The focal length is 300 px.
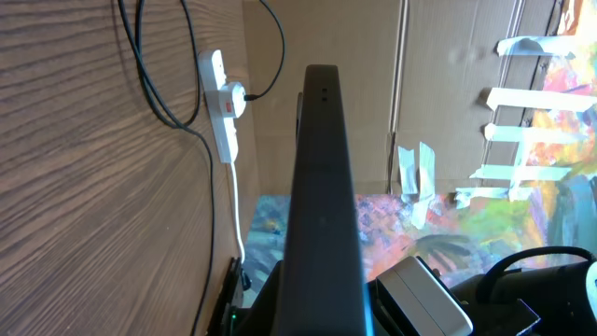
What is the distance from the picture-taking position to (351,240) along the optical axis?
2.57 inches

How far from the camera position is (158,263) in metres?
0.34

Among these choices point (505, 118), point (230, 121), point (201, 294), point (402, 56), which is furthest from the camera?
point (505, 118)

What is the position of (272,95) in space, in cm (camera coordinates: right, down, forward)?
(-8.0, -22.1, 92.1)

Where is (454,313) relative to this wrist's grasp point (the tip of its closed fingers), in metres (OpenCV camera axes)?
(0.076, 0.036, 0.049)

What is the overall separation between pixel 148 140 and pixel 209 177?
197mm

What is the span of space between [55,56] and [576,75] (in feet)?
4.08

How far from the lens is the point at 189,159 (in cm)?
43.8

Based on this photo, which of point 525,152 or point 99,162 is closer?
point 99,162

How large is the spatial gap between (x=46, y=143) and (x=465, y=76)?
3.309ft

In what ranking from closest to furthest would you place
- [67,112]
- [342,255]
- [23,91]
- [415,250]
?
1. [342,255]
2. [23,91]
3. [67,112]
4. [415,250]

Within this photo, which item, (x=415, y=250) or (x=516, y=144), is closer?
(x=516, y=144)

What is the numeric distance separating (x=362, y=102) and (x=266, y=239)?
2.057ft

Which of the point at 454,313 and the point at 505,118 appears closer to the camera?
the point at 454,313

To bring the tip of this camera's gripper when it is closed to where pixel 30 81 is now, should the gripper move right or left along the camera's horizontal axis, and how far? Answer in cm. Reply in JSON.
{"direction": "left", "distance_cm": 16.7}

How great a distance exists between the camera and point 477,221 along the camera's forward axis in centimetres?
115.1

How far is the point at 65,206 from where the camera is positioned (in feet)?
0.70

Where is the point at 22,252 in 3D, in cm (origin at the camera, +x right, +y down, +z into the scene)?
(-16.7, 5.1, 18.1)

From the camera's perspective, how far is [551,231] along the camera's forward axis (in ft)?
3.86

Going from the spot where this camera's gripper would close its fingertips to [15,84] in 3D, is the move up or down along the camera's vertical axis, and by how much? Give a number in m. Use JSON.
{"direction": "up", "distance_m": 0.084}

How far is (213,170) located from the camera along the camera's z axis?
1.763 ft

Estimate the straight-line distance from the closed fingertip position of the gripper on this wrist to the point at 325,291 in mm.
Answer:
39

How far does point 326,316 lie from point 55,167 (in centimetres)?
23.1

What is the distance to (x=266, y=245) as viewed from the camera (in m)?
1.19

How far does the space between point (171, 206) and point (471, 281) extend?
333 millimetres

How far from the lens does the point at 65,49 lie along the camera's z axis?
215mm

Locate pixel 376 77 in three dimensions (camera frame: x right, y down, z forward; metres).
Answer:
(0.230, -0.273, 0.902)
